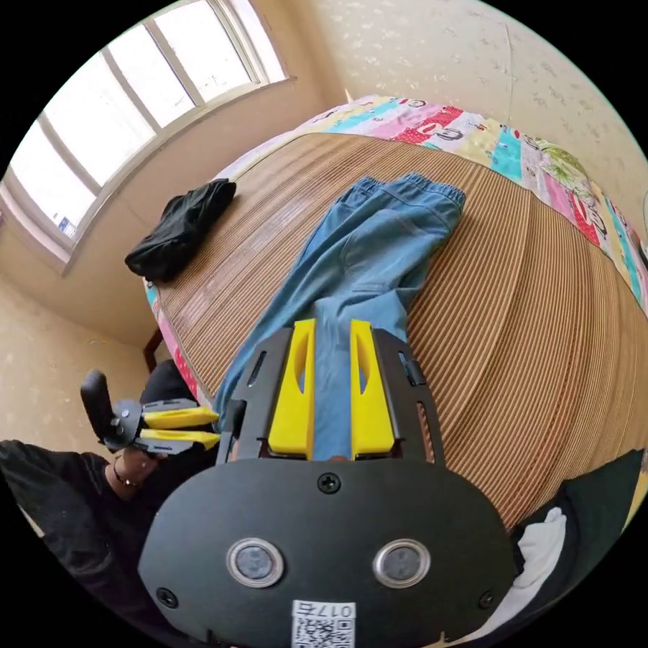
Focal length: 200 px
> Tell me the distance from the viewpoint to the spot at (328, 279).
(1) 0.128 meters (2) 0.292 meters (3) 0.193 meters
2
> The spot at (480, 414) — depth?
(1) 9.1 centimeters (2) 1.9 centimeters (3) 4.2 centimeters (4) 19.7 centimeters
4
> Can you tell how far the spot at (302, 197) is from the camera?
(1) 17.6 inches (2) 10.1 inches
1
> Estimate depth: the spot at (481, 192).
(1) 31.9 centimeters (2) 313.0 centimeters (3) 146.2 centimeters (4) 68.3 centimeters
1
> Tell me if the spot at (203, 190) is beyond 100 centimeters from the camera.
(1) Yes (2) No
2
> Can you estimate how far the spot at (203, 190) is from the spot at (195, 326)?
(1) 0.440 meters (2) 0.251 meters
1
